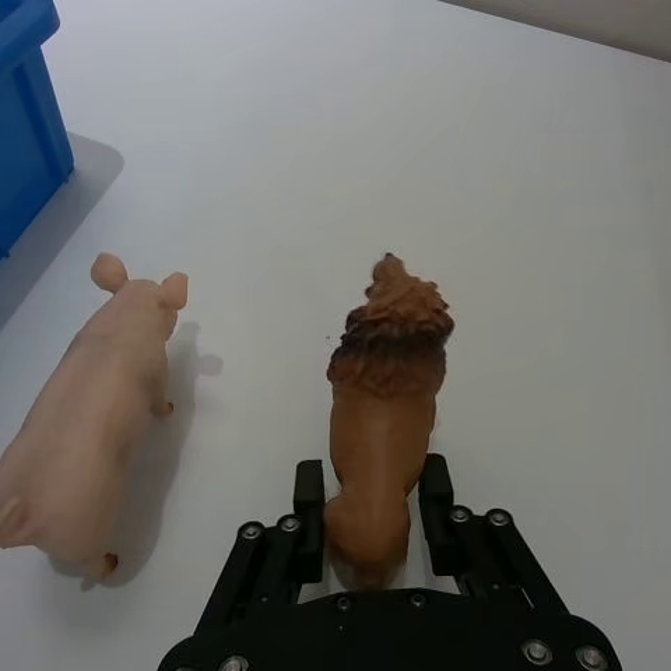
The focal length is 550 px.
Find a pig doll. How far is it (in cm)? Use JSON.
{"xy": [55, 495], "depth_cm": 12.9}
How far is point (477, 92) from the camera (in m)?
0.34
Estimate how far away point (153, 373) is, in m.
0.16
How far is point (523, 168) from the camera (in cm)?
30.2
